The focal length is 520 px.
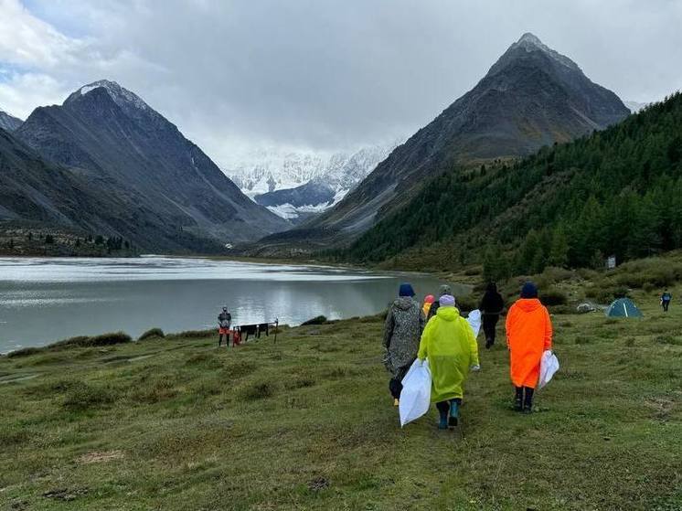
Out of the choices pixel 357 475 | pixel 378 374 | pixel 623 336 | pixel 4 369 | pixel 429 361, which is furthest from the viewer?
pixel 4 369

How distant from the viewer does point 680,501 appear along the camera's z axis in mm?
7941

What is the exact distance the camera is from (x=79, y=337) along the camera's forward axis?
144 ft

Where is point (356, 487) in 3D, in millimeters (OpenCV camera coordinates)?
(265, 4079, 9094)

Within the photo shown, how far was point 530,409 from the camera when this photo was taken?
12.9 m

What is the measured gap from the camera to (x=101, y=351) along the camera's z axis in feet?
126

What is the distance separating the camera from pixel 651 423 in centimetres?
1151

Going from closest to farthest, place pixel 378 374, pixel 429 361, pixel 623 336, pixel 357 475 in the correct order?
1. pixel 357 475
2. pixel 429 361
3. pixel 378 374
4. pixel 623 336

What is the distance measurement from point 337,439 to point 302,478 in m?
2.57

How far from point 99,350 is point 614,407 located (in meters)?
35.9

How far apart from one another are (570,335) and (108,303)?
6197cm

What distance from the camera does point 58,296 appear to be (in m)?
76.1

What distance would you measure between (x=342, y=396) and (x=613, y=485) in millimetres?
9796

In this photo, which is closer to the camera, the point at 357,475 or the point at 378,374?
the point at 357,475

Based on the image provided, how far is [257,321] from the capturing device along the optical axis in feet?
186

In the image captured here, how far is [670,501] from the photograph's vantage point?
7977 mm

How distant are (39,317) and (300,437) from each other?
55.2 meters

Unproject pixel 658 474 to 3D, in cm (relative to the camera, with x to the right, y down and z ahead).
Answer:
(544, 375, 886)

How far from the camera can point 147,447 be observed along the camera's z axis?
1330cm

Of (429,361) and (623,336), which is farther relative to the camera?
(623,336)

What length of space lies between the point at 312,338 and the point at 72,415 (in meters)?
20.5

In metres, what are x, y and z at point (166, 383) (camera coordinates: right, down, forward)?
(-7.67, 5.64, 22.81)

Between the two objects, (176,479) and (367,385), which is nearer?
(176,479)
